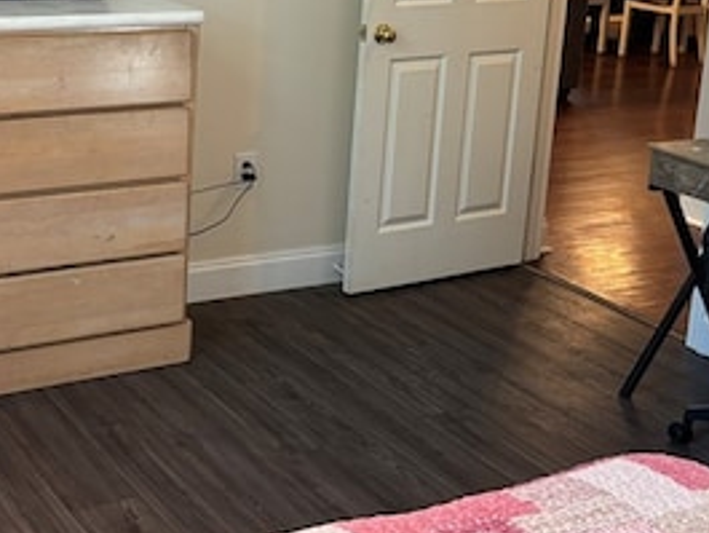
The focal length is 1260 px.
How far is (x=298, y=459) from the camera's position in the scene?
3.29m

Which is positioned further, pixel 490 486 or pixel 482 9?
pixel 482 9

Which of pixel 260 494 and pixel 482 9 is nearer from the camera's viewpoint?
pixel 260 494

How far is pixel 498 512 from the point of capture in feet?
6.11

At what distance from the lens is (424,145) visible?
4.37 metres

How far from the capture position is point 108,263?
11.4 ft

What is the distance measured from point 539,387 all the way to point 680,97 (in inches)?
189

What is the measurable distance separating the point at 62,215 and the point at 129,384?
55cm

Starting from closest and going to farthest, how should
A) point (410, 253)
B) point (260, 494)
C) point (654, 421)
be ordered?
point (260, 494), point (654, 421), point (410, 253)

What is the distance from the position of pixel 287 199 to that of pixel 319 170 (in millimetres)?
156

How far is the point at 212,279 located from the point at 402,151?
2.56ft

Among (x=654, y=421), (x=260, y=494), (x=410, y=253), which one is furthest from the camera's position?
(x=410, y=253)

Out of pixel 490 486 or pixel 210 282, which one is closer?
pixel 490 486

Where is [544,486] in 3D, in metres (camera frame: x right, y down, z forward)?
(0.28, 0.32, 1.97)

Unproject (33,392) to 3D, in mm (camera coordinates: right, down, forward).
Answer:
(-888, 351, 3453)

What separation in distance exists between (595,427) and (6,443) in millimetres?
1604

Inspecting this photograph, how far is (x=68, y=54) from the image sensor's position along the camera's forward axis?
10.5 ft

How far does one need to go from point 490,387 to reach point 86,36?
5.15 ft

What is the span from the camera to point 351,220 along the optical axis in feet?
14.1

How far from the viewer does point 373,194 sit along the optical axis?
430cm

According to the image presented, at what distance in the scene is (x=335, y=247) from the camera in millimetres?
4485

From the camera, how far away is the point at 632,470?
203 centimetres

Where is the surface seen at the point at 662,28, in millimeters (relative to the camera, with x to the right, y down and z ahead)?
(2319, -1821, 9809)
